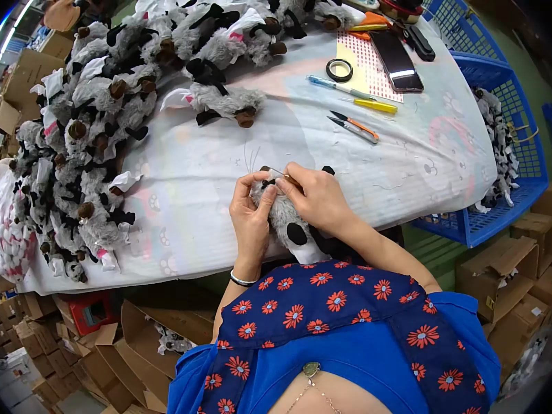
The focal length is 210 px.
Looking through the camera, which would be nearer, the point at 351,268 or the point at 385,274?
the point at 385,274

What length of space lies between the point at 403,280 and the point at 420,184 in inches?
8.54

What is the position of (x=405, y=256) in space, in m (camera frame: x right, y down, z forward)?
(0.201, 0.074, 0.277)

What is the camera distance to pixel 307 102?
0.364m

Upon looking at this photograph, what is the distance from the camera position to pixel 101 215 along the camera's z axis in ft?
1.157

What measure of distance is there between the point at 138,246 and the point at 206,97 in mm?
379

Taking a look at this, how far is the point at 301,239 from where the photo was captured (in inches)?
10.78

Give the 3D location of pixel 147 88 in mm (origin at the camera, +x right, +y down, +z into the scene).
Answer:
(-264, -251, 331)

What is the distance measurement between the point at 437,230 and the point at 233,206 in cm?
93.6

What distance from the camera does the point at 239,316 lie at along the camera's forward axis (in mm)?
230

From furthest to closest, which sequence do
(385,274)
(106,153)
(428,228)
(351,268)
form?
(428,228)
(106,153)
(351,268)
(385,274)

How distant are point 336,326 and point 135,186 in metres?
0.497

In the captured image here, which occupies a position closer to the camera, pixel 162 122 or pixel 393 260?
pixel 393 260

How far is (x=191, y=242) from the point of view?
0.408 m

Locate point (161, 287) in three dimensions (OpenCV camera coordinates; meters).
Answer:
(-1.066, 0.749, 1.666)

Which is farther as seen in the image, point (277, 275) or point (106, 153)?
point (106, 153)

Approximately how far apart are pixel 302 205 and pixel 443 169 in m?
0.312

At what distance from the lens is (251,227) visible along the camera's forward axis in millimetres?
311

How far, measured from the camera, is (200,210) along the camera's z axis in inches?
15.75

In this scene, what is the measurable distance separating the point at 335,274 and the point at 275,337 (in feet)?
0.331

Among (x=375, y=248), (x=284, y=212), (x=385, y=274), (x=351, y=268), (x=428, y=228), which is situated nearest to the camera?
(x=385, y=274)

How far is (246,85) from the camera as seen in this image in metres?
0.380

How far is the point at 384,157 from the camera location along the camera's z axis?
0.344 m
